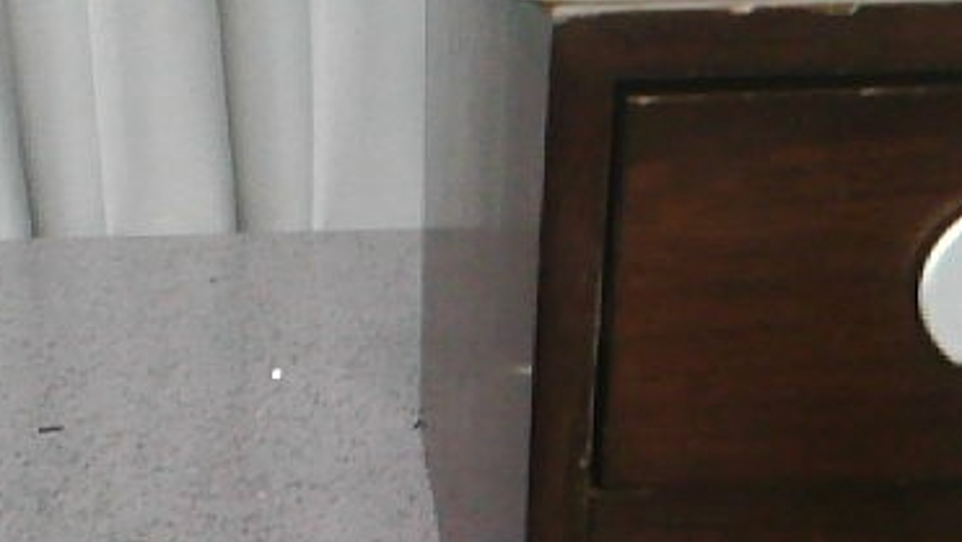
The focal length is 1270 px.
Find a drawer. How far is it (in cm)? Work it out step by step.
Pixel: (771, 356)
Edge pixels: (866, 86), (870, 481)
Size in pixels = sqrt((870 - 866)**2 + (481 - 86)**2) = 395 px
Physical size ~ 7.8 cm
Depth = focal length * physical size / size in pixels = 1270 * 7.8 / 395 = 25.1 cm
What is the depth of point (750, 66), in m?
0.222
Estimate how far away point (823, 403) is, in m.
0.244
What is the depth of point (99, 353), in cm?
60.0
